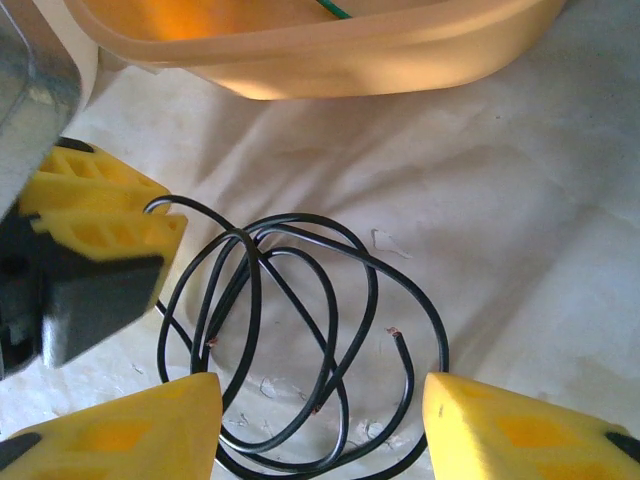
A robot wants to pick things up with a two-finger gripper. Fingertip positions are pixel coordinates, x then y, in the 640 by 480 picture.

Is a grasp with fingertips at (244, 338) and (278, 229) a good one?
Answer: No

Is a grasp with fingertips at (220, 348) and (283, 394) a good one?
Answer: Yes

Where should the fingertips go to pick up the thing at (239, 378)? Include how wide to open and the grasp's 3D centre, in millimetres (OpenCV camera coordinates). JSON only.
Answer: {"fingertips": [[232, 339], [284, 375]], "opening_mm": 27, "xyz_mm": [-25, 46, 160]}

